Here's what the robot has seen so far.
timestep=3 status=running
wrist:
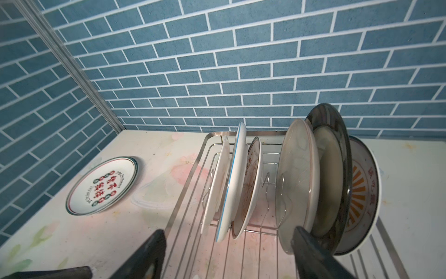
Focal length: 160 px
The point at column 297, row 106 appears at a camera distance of 0.480 m.
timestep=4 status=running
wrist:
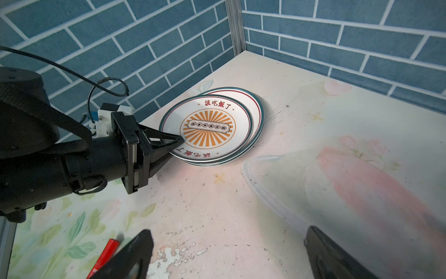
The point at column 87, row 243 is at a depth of 0.270 m.
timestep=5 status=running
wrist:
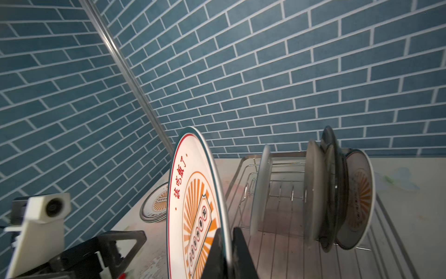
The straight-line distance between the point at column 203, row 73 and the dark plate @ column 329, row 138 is 0.504 m.
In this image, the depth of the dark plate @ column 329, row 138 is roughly 0.272 m.
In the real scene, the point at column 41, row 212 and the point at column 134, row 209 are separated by 0.582 m, point to point.
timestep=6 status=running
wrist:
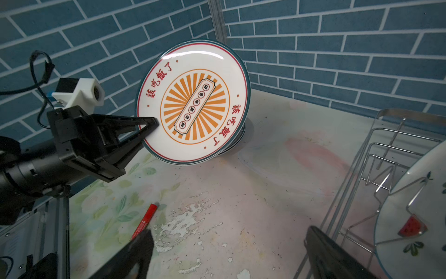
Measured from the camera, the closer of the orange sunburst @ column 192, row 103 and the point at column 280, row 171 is the orange sunburst @ column 192, row 103.
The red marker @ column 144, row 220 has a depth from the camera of 0.341 m.
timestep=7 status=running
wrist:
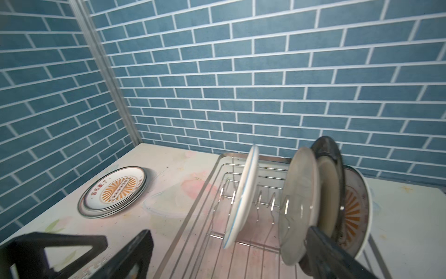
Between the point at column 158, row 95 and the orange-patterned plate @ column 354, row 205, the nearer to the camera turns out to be the orange-patterned plate @ column 354, row 205.
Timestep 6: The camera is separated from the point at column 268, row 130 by 0.464 m.
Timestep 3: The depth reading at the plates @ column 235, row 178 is 0.207 m.
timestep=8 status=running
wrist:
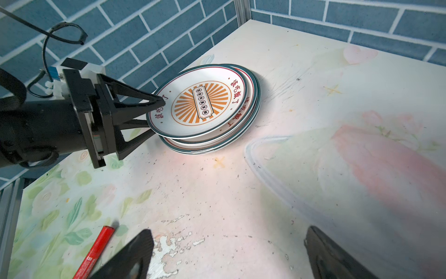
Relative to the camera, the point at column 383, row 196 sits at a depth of 0.175 m.
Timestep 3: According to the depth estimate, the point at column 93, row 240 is 0.393 m from the camera.
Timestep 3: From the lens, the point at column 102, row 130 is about 0.716 m away.
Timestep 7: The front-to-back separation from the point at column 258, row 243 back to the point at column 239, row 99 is 0.182 m.
